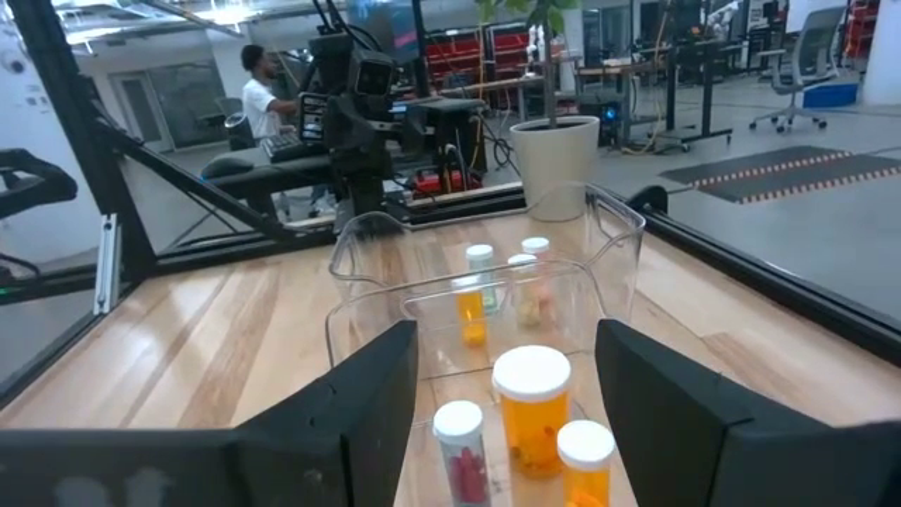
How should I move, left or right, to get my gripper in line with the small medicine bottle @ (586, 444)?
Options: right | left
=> right
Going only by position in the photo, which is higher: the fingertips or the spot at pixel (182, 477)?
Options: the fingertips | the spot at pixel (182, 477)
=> the fingertips
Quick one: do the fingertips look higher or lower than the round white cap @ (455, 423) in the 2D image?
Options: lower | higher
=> higher
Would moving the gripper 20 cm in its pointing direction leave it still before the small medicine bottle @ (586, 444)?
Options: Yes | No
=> No
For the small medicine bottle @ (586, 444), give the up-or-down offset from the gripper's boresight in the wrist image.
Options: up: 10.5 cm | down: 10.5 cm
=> down: 10.5 cm
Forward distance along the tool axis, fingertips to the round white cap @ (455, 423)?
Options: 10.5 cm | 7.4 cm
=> 10.5 cm
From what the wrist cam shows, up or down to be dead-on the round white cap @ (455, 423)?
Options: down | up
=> down
